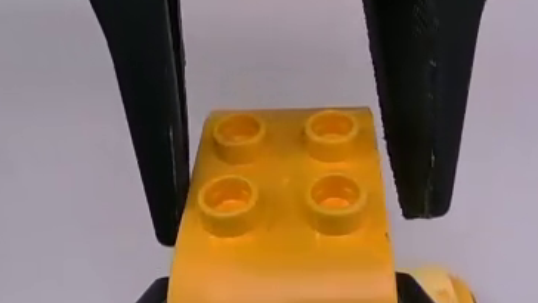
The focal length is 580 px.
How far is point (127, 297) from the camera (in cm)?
29.9
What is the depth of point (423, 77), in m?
0.094
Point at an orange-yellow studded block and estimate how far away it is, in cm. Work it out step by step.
Position in the image: (284, 293)
Edge pixels: (171, 274), (393, 270)
Apparent span = √((393 - 171)² + (274 - 270)²) = 222 px
Real span ≈ 3.1 cm
Depth = focal length × real span / apparent span = 580 × 3.1 / 222 = 8.1 cm
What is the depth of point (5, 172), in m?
0.337
